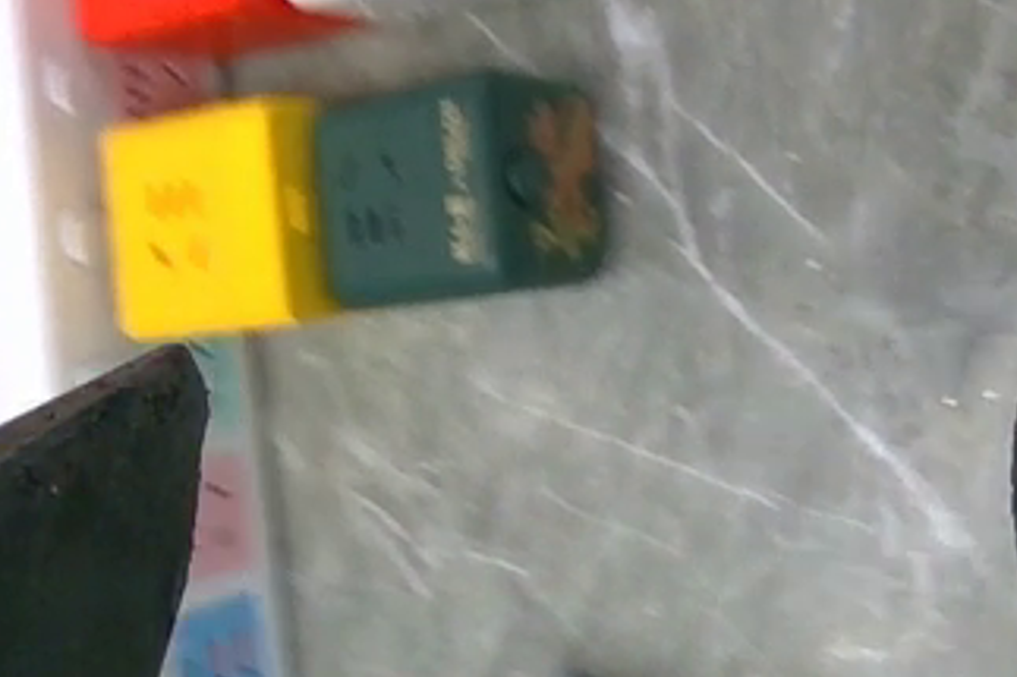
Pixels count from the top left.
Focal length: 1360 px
Is there more horizontal room between the yellow cube seen at (209, 171) and the right edge of the photo than between it and the left edge? yes
In a pixel editor, which arrow, left or right, would you hold to drag a marker placed on the dark green cube seen at (458, 162) over to the yellow cube seen at (209, 171)? left
